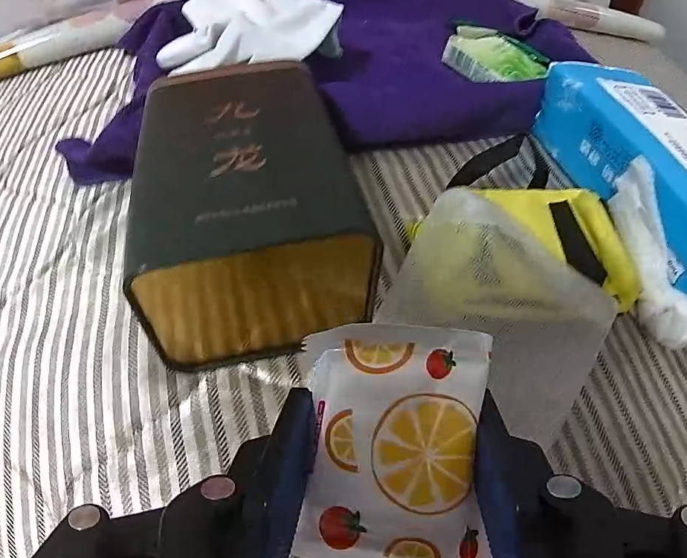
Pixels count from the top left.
The direct distance between the yellow pouch at (574, 230) and the green packet at (493, 54) works out to 16.2 centimeters.
The z-distance from the camera to the purple cloth at (412, 65) is 31.7 centimeters.
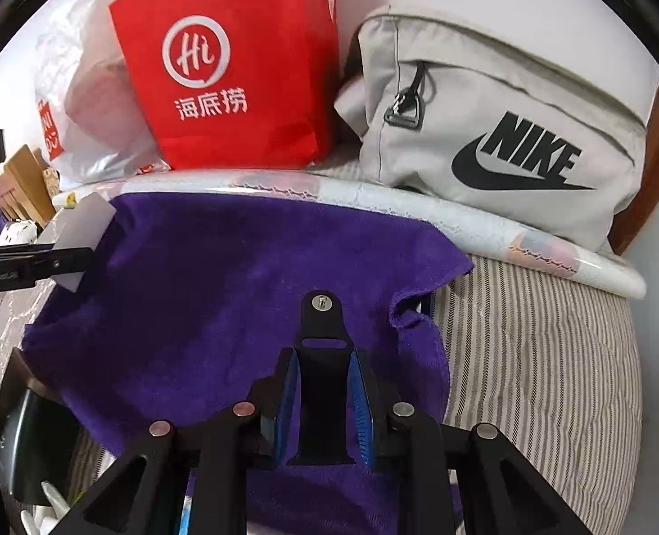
The direct distance between the point at (531, 318) and the red Haidilao bag at (233, 74) works out to 34.6 centimeters.
The z-distance from the camera to the red Haidilao bag at (233, 74) is 20.9 centimeters.
